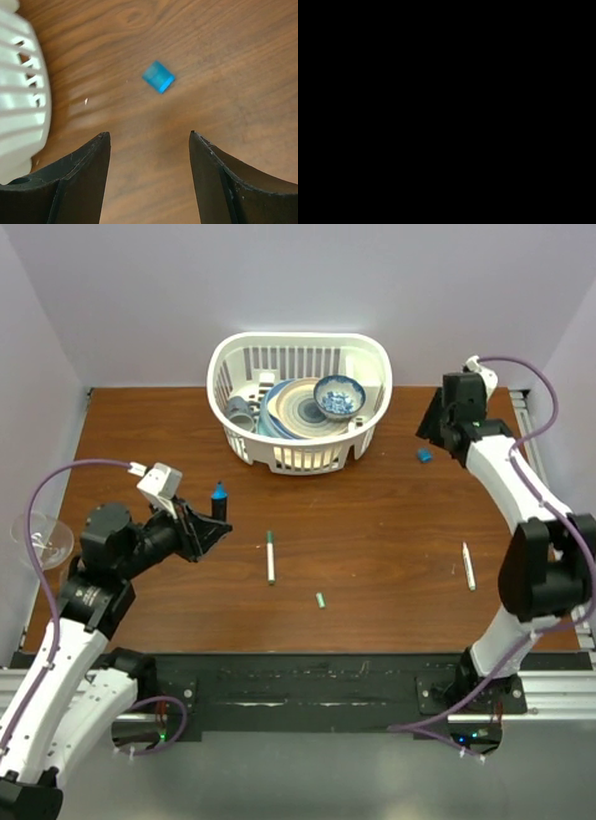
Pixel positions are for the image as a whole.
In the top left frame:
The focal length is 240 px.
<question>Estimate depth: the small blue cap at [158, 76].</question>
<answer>The small blue cap at [158, 76] sits about 26.5 cm away.</answer>
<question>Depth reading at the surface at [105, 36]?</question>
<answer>Estimated at 28.6 cm.</answer>
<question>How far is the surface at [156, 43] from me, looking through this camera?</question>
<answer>Around 27.6 cm.</answer>
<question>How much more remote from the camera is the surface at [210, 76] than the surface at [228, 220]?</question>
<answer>Close to 19.3 cm.</answer>
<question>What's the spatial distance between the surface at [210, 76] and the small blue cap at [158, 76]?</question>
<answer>Around 6.0 cm.</answer>
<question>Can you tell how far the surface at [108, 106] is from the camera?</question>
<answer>Close to 29.0 cm.</answer>
